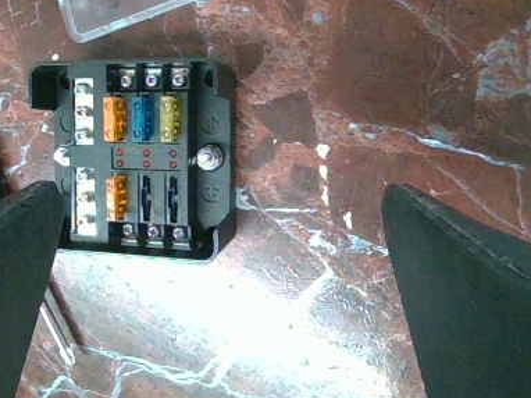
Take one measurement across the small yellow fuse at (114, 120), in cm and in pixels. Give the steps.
Physical size: about 1.9 cm
Opposite edges: (114, 96), (114, 141)
Apparent size = 141 - 96 = 45 px
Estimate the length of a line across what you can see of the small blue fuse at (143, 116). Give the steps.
Physical size: about 1.9 cm
Opposite edges: (143, 95), (143, 141)
Apparent size = 141 - 95 = 46 px
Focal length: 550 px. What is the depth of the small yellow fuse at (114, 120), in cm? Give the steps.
Depth = focal length * physical size / apparent size = 550 * 1.9 / 45 = 23.2 cm
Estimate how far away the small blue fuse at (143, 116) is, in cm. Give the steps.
Depth = focal length * physical size / apparent size = 550 * 1.9 / 46 = 22.7 cm
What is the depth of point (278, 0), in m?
0.244
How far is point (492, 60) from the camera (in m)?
0.222
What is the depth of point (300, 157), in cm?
24.4
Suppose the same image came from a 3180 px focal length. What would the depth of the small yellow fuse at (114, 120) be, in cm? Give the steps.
Depth = focal length * physical size / apparent size = 3180 * 1.9 / 45 = 134.3 cm
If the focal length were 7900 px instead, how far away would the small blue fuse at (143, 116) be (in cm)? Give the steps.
Depth = focal length * physical size / apparent size = 7900 * 1.9 / 46 = 326.3 cm
